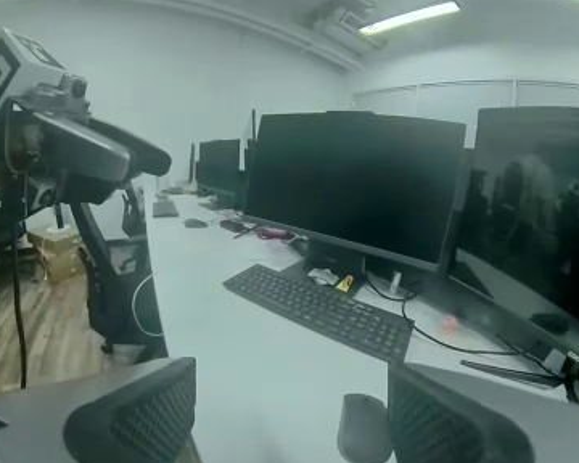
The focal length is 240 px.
<question>Let me know the depth of the keyboard @ (319, 311). Use centimeters. Digits only.</question>
<answer>47.9</answer>
<question>Along the viewing direction, how far away is the mouse @ (364, 430) (centimeters)? Digits only.</question>
<answer>23.3</answer>
<question>Tell me the distance from the camera to the spot at pixel (206, 254). Use centimeters. Digits only.</question>
<answer>75.8</answer>
<question>Tell me how far into the scene the spot at pixel (188, 79) sits, measured from the camera. Use centimeters. Digits only.</question>
<answer>259.4</answer>
